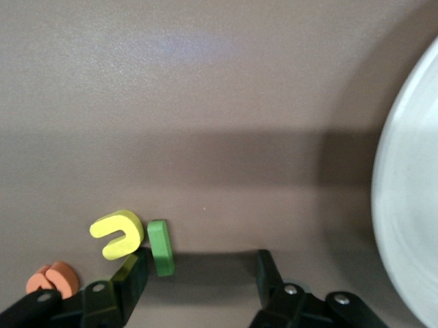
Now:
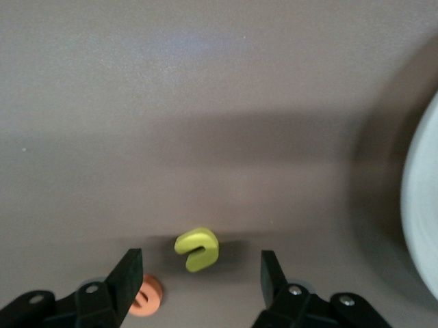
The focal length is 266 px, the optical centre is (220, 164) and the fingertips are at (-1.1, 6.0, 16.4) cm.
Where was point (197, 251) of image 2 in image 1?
[117, 238]
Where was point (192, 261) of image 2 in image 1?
[110, 248]
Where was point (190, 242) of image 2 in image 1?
[108, 225]
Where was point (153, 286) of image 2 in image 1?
[63, 274]
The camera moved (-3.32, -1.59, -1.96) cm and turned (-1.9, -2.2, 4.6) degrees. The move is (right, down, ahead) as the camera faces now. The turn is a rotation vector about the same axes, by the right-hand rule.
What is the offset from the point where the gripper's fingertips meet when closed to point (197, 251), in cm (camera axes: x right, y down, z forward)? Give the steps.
Match in image 1: (117, 238)
Lens distortion: small
Without the rotation = (117, 238) rotated by (1.9, 2.2, -4.6) degrees = (135, 235)
Shift in x = 135 − 197 = -62 px
Pixels from centre = 135 − 220 = -85 px
Depth = (focal length × move right − pixels from centre × move ahead) / shift = (266 × (-3.32) − (-85) × (-1.96)) / (-62) = (-883.12 − 166.6) / (-62) = -1049.72 / (-62) = 16.9 cm
Right of the camera = (x − centre x) × depth / focal length = (197 − 220) × 16.9 / 266 = -1.5 cm
Down from the camera = (y − centre y) × depth / focal length = (251 − 164) × 16.9 / 266 = 5.5 cm
Offset = (right, down, depth) − fingertips = (-1.5, 5.5, 16.9) − (-1.1, 6.0, 16.4) = (-0.4, -0.5, 0.5) cm
Between the fingers? maybe
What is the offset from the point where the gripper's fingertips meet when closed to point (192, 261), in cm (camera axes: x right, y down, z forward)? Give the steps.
Match in image 1: (110, 248)
Lens distortion: small
Without the rotation = (110, 248) rotated by (1.9, 2.2, -4.6) degrees = (129, 245)
Shift in x = 129 − 192 = -63 px
Pixels from centre = 129 − 220 = -91 px
Depth = (focal length × move right − pixels from centre × move ahead) / shift = (266 × (-3.32) − (-91) × (-1.96)) / (-63) = (-883.12 − 178.36) / (-63) = -1061.48 / (-63) = 16.8 cm
Right of the camera = (x − centre x) × depth / focal length = (192 − 220) × 16.8 / 266 = -1.8 cm
Down from the camera = (y − centre y) × depth / focal length = (261 − 164) × 16.8 / 266 = 6.1 cm
Offset = (right, down, depth) − fingertips = (-1.8, 6.1, 16.8) − (-1.1, 6.0, 16.4) = (-0.7, 0.1, 0.4) cm
Between the fingers? yes
